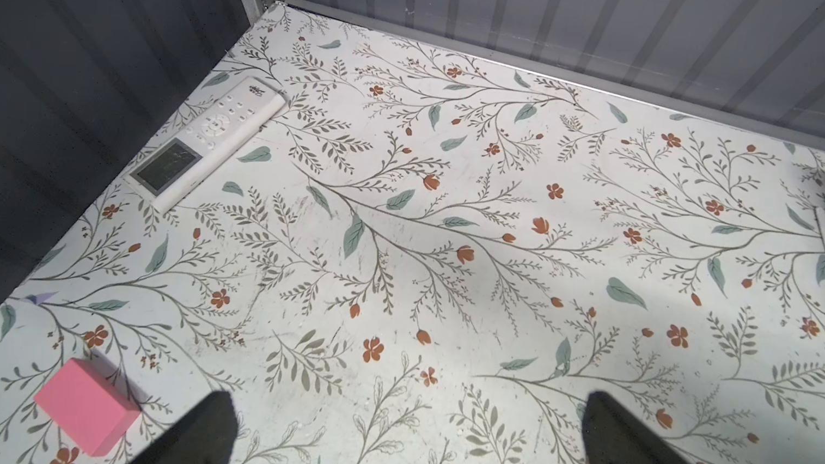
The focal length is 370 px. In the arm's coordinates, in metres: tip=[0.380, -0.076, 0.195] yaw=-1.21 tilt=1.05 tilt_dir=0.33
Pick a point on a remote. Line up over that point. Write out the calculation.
Remote: at (209, 141)
Spot straight below the gripper: (394, 438)
Gap right in the image ~ -0.179 m
Gap up in the image ~ 0.225 m
Image right, in the arm's axes = (cos(yaw), sin(yaw)) = (cos(-1.21), sin(-1.21)) = (0.353, -0.936)
Image up, in the arm's axes = (-sin(yaw), cos(yaw)) = (0.936, 0.353)
Move = gap right * image right + gap up * image up = -0.179 * (0.353, -0.936) + 0.225 * (0.936, 0.353) = (0.147, 0.247) m
New position = tip + move = (0.380, -0.076) + (0.147, 0.247) = (0.527, 0.171) m
Length of the move = sqrt(0.147**2 + 0.247**2) = 0.287 m
Lined up before moving (within 0.02 m)? 0.287 >= 0.02, so no
